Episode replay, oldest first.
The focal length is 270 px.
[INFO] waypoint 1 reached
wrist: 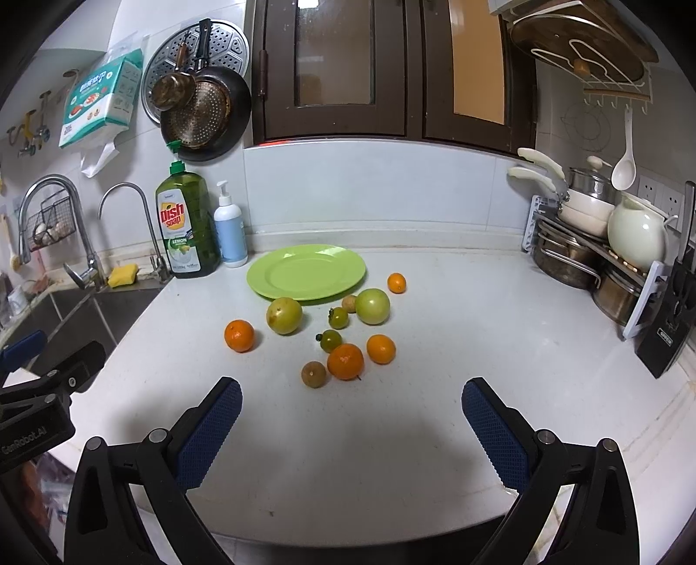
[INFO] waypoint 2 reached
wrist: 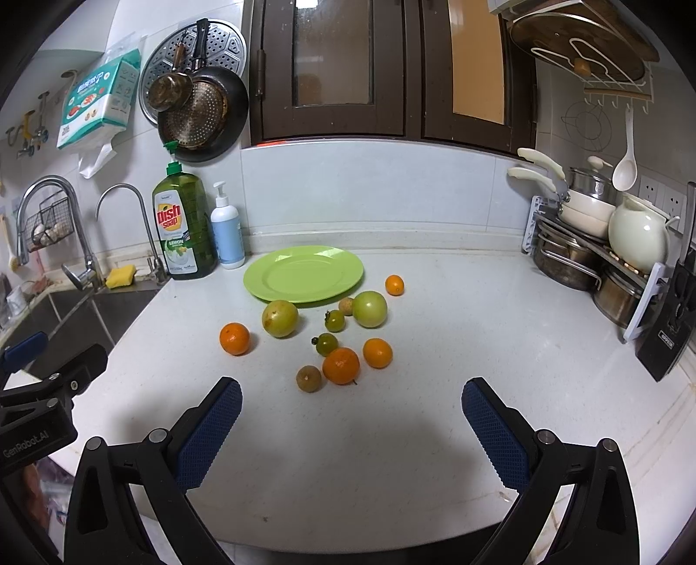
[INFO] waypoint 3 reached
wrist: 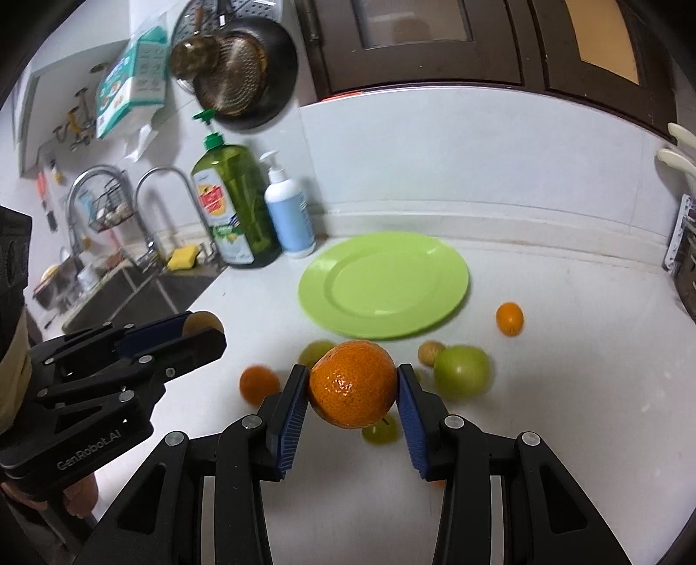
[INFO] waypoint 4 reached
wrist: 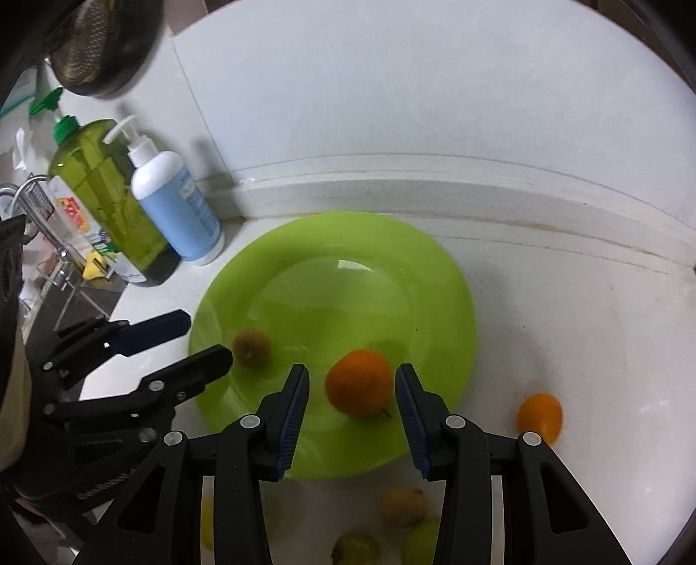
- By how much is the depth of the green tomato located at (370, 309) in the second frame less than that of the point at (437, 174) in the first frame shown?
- 7.6 in.
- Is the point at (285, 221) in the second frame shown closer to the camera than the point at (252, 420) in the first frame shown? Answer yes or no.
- No.
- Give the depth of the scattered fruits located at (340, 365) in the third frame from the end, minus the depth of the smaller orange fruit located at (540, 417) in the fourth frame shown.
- 6.3 in.
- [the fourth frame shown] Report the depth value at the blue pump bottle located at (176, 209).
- About 8.0 in.
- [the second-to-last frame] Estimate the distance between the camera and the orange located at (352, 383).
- About 4.0 in.
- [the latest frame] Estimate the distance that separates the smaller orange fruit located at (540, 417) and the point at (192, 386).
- About 7.2 in.
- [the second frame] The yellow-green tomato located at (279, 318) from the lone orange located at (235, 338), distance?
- About 2.4 in.
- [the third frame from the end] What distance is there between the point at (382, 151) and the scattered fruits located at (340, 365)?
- About 17.9 in.
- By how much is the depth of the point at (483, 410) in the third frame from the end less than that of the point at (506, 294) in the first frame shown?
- 14.2 in.
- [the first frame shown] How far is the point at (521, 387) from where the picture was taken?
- About 10.5 in.
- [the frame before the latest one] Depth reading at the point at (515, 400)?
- About 7.7 in.
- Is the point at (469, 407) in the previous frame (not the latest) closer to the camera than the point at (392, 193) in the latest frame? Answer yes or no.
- Yes.
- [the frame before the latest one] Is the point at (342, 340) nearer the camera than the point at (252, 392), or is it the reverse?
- The point at (252, 392).
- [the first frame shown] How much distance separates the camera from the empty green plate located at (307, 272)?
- About 19.8 in.
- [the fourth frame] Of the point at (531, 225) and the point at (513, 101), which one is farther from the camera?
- The point at (531, 225).
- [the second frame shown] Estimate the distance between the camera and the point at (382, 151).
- About 20.0 in.
